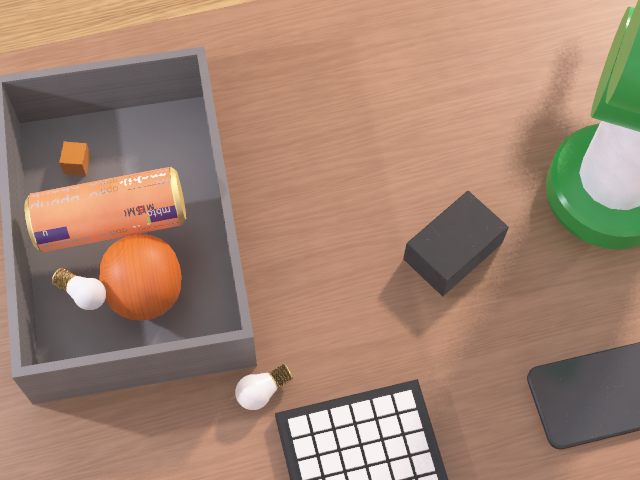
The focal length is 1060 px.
Query: Quick sanity check: the bulb at 261,387 more than 1.5 m out from the camera? Return a boolean.
Result: False
Query: So how far away from us is the box at 455,243 in this picture?
Result: 0.968 m
Query: Is the spot at pixel 243,124 further back in the scene than the can at 105,209? Return a boolean.
Result: True
Query: Compute the depth of the block at 74,158 in camera coordinates.
Result: 1.013 m
